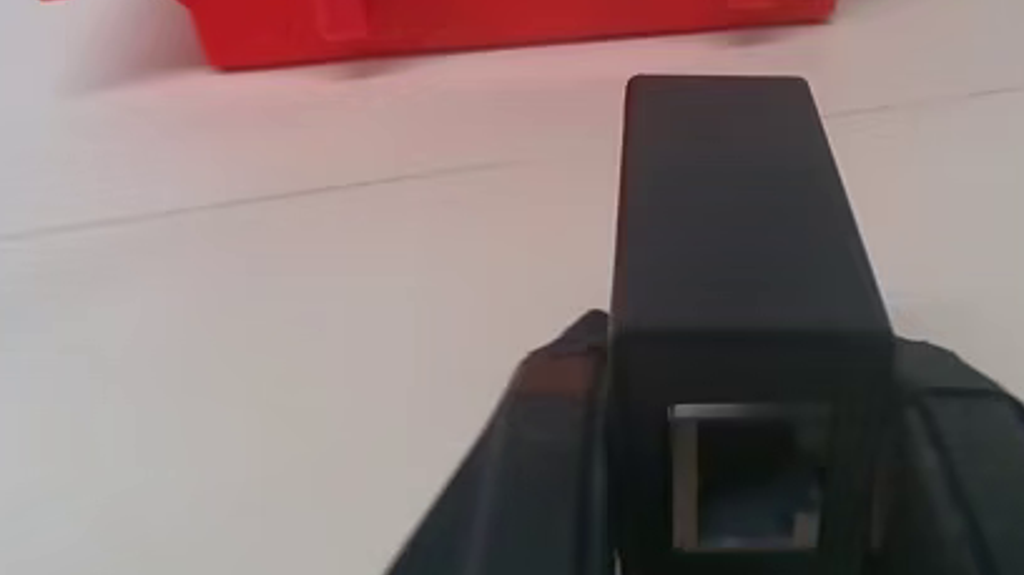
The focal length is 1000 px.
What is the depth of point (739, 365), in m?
0.071
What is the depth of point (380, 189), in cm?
19.8
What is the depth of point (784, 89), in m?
0.106
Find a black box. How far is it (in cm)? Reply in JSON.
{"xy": [744, 395], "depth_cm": 7.2}
